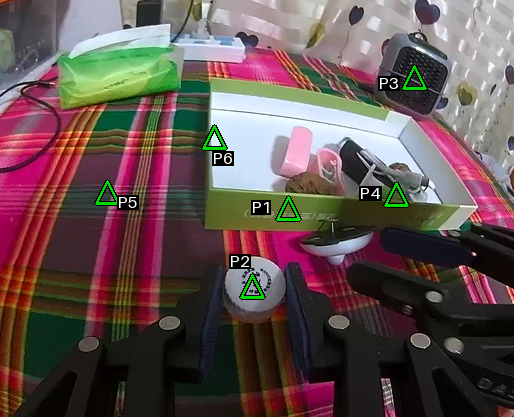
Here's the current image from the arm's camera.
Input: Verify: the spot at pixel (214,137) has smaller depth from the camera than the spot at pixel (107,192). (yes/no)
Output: No
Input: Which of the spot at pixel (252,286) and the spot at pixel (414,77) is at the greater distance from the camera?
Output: The spot at pixel (414,77)
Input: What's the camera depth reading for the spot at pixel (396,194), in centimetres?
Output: 18.4cm
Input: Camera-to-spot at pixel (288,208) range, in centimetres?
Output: 15.5cm
